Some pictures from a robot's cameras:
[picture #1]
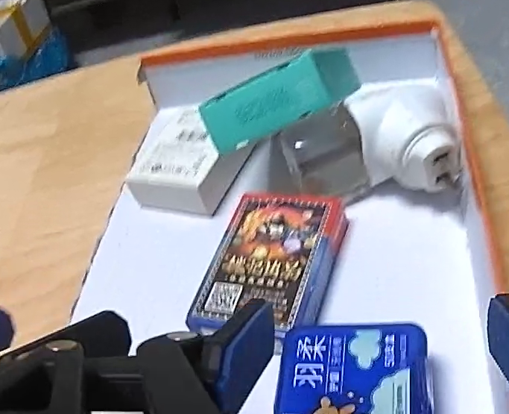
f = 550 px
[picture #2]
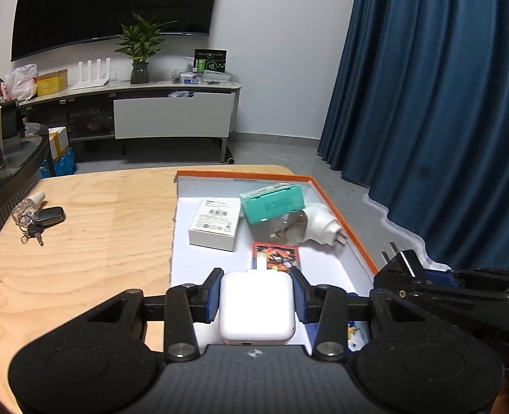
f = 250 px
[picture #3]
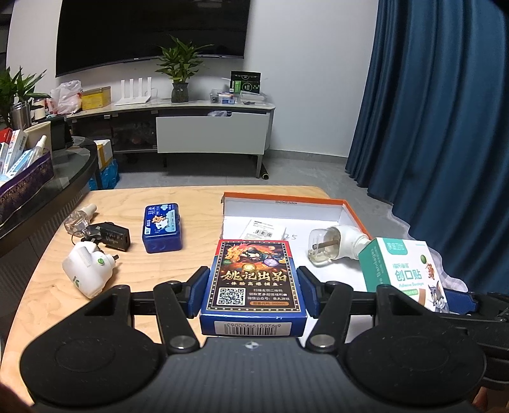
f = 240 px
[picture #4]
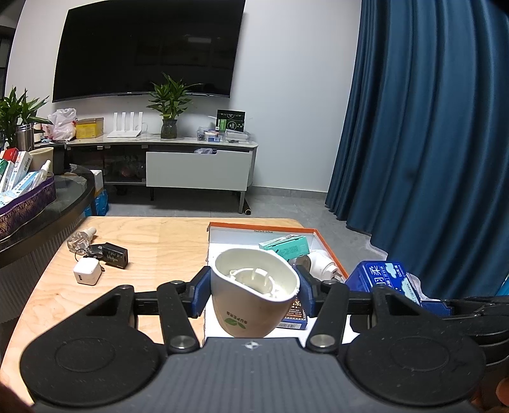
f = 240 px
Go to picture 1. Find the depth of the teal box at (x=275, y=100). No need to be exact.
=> 28 centimeters
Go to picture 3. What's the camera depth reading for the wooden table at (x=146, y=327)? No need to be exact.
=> 23 centimeters
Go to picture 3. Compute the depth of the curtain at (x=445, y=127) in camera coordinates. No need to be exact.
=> 83 centimeters
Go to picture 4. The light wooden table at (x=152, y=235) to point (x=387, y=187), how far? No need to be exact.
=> 134 centimeters
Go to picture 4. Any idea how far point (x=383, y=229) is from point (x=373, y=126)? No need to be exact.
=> 68 centimeters
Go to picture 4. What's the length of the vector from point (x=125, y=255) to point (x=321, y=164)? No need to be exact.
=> 176 centimeters
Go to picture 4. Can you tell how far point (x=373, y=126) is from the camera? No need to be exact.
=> 136 centimeters
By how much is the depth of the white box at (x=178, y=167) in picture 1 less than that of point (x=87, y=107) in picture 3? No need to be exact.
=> 79 centimeters
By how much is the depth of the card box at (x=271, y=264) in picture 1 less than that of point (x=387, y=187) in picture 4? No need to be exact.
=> 102 centimeters
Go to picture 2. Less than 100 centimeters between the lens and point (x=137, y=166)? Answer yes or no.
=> no
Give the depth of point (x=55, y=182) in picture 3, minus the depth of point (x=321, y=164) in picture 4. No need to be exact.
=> -150 centimeters
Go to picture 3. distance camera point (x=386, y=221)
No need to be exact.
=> 121 centimeters
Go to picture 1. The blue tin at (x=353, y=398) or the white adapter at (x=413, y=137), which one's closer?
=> the blue tin
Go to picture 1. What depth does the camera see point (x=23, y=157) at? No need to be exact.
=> 46 centimeters
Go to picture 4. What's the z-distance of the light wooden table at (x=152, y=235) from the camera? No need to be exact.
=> 48 centimeters
